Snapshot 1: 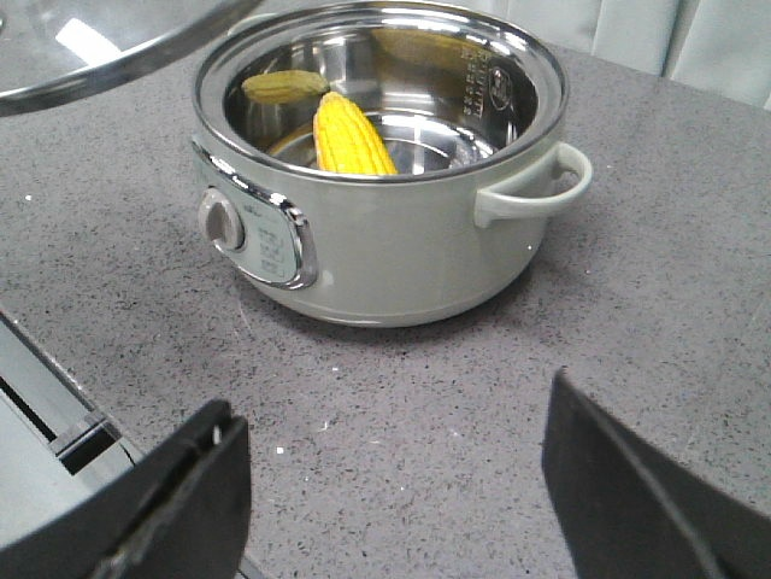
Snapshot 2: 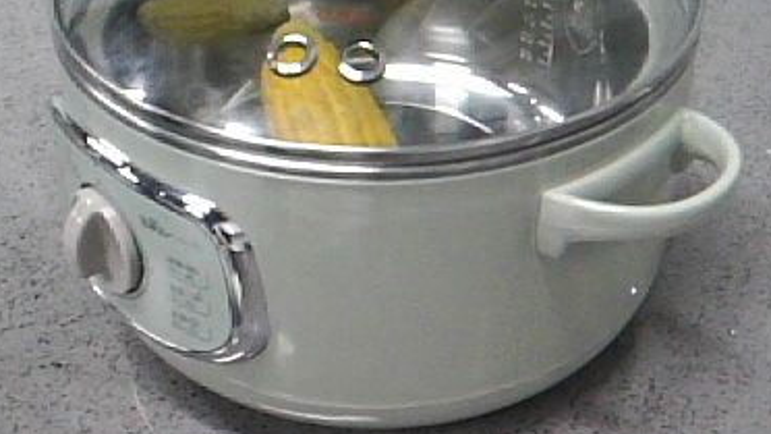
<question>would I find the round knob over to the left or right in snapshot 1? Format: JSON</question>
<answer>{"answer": "left"}</answer>
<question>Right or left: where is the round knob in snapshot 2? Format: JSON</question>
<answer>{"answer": "left"}</answer>
